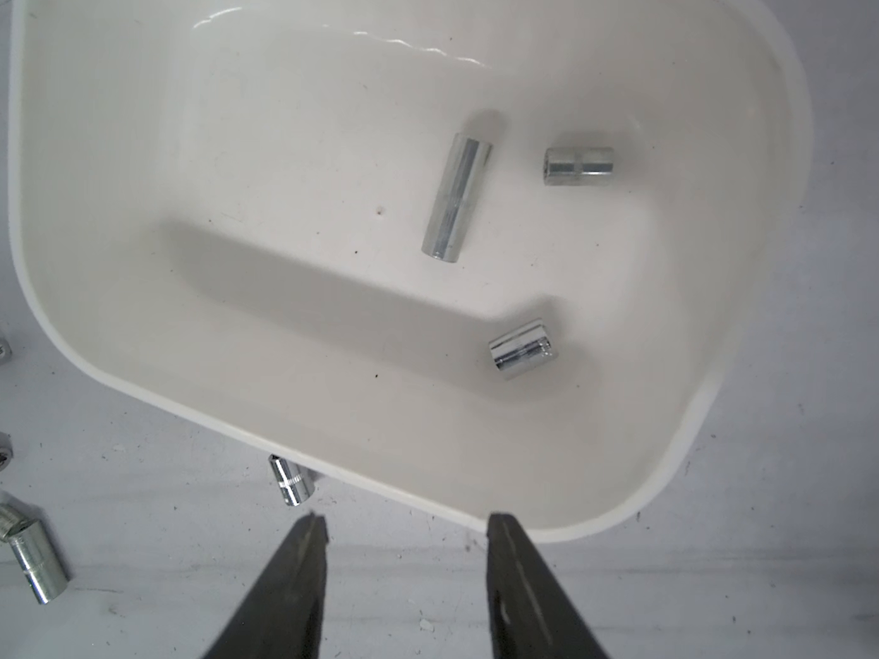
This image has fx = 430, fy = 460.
(1) How far forward must the end effector still travel before its fingertips draw level with the storage box at column 32, row 193, in centimeters? Format: JSON
Solution: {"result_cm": 9.7}
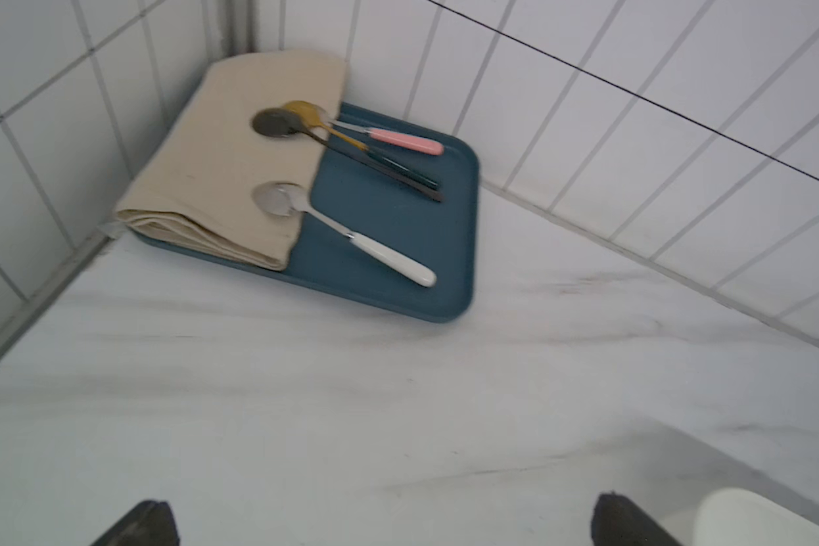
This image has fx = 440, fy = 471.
(2) How far forward must the end effector still travel before its fingertips draw level with the box at column 741, row 539, in centimeters? Format: JSON
Solution: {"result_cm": 14.7}
